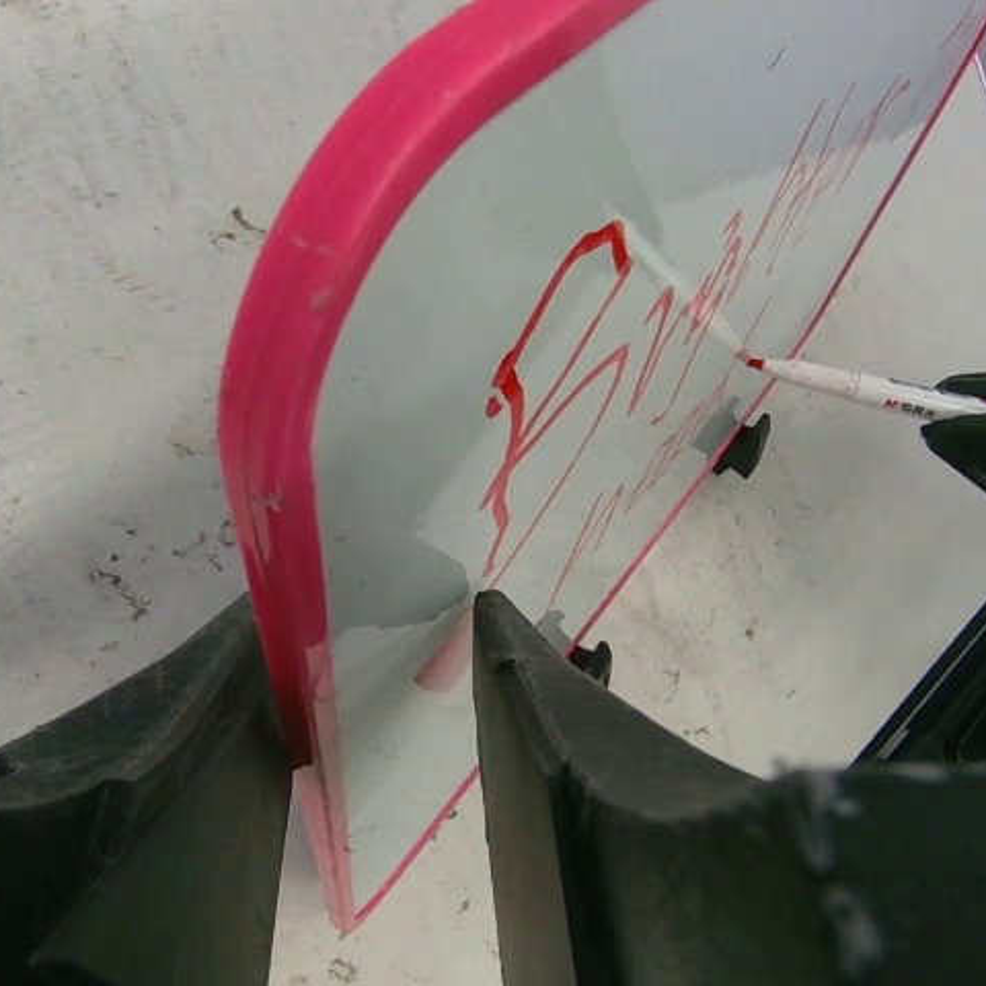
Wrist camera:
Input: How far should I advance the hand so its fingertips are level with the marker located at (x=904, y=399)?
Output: 11.5 cm.
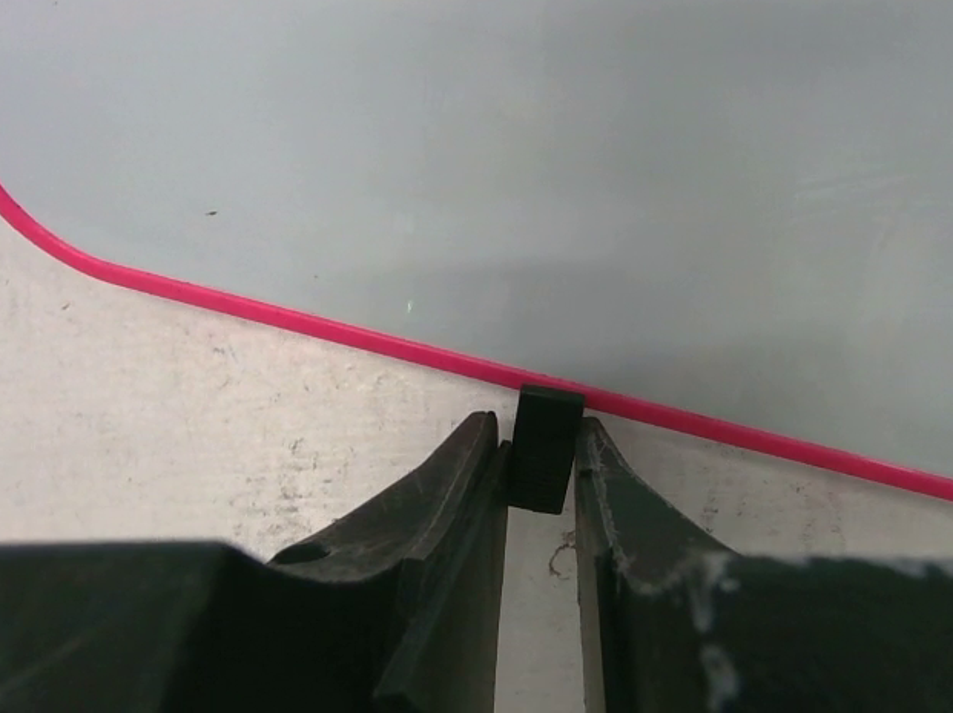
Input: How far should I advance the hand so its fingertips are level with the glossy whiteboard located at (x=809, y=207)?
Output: 5.8 cm.
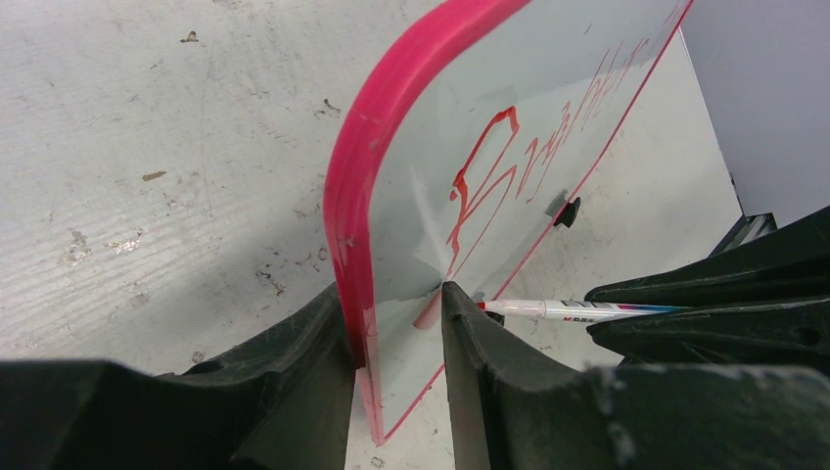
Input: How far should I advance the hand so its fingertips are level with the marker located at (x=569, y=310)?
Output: 2.2 cm.
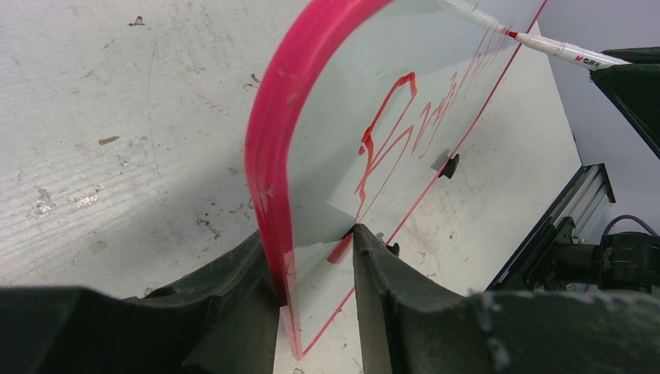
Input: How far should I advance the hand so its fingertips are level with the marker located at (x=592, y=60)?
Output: 11.2 cm.
